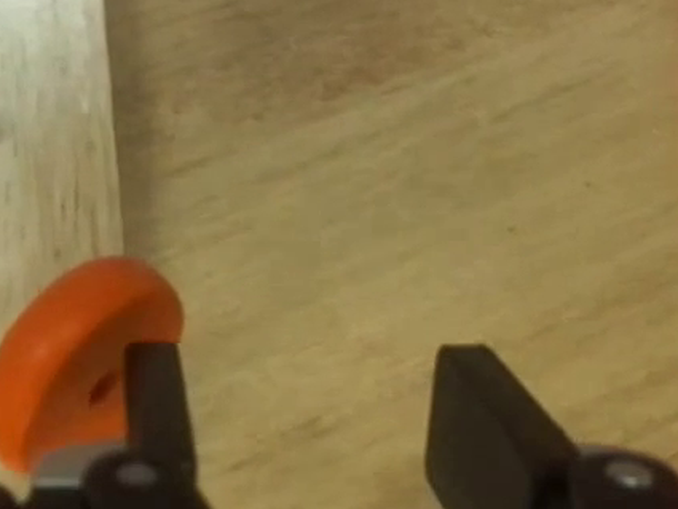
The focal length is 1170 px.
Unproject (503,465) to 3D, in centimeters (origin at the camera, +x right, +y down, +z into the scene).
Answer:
(1.9, 2.5, 14.7)

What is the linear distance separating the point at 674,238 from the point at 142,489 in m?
0.140

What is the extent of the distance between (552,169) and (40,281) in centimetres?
9.7

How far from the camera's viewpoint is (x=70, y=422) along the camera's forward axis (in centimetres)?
18.0

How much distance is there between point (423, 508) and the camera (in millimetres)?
217

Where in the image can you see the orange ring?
(63, 353)

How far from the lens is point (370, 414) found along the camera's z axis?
0.217m

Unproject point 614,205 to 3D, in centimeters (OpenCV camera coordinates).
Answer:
(4.9, -0.9, 23.0)

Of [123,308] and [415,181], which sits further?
[415,181]

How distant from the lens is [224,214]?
8.43 inches

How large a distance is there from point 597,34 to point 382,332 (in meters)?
0.069

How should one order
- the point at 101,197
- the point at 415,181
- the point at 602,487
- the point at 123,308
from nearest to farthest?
1. the point at 602,487
2. the point at 123,308
3. the point at 101,197
4. the point at 415,181

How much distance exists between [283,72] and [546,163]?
0.168 ft

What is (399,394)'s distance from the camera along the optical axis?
0.716ft

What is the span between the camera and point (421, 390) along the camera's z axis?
0.719ft

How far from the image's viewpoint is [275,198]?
0.710ft

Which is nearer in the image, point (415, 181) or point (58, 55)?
point (58, 55)

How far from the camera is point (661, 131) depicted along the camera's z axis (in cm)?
23.3
